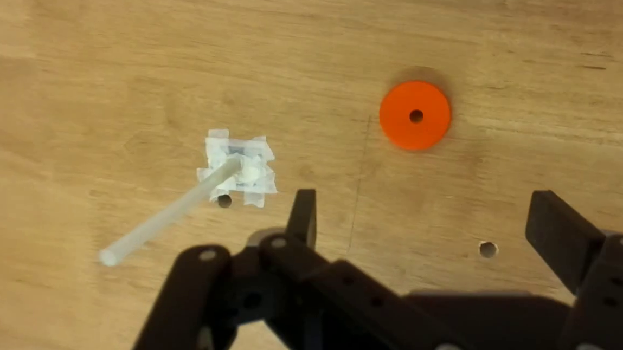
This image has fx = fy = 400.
Operator: The orange disc less wide than 7 cm?
Robot: yes
Operator: Depth to the orange disc, please.
Robot: Depth: 20.9 cm.
